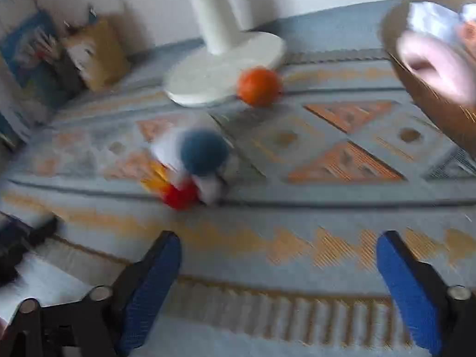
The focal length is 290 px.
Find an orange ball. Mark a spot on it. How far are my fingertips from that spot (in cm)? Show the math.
Where the fingertips would meet: at (278, 235), depth ≈ 12.9 cm
Orange ball: at (258, 86), depth ≈ 25.2 cm
Ahead = object depth − fingertip depth = 25.2 − 12.9 = 12.3 cm
Right of the fingertips ≈ -1.7 cm
Down from the fingertips ≈ -10.0 cm
Total distance = √(ahead² + right² + down²) = √(12.3² + (-1.7)² + (-10.0)²) = 15.9 cm
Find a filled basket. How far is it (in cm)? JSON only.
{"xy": [449, 116], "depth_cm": 12.9}
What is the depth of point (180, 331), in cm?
14.2
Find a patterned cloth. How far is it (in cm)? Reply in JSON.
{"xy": [366, 352], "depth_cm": 11.4}
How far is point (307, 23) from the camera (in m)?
0.37
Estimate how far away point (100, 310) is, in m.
0.06
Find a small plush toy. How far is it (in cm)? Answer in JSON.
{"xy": [195, 163], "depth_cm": 19.6}
